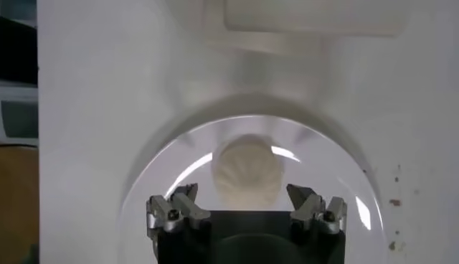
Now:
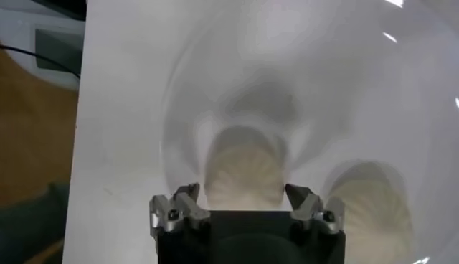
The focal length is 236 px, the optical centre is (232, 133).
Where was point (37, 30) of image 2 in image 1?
[3, 102]
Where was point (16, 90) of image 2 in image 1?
out of view
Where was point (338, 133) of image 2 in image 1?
hidden
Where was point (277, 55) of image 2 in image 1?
[208, 178]
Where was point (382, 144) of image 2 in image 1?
hidden
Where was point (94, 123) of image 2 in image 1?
[56, 250]
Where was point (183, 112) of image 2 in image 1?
[132, 238]
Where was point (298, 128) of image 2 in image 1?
hidden
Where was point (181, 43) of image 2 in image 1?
[125, 174]
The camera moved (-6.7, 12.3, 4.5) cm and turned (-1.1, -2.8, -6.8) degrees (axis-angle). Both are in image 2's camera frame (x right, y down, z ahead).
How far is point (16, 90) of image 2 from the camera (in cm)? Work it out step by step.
Same point in image 1: out of view, so can't triangulate
Depth by eye ≈ 97.4 cm
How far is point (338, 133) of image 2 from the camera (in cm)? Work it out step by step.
Same point in image 1: hidden, so can't triangulate
Depth by eye ≈ 24.5 cm
